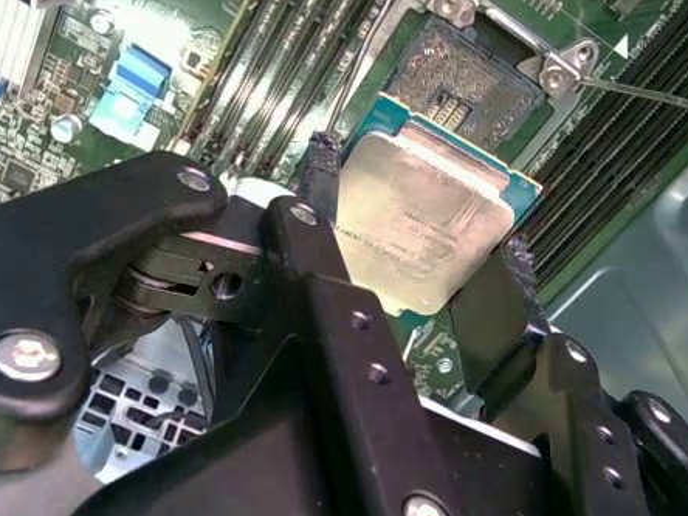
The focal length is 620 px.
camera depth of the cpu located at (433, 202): 14.2 centimeters
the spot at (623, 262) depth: 24.4 centimeters
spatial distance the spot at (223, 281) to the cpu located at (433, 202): 5.7 centimeters
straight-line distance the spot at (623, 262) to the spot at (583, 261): 1.8 centimeters
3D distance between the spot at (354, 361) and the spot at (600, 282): 20.3 centimeters
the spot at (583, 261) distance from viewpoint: 25.8 centimeters
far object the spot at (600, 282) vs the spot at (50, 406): the spot at (600, 282)
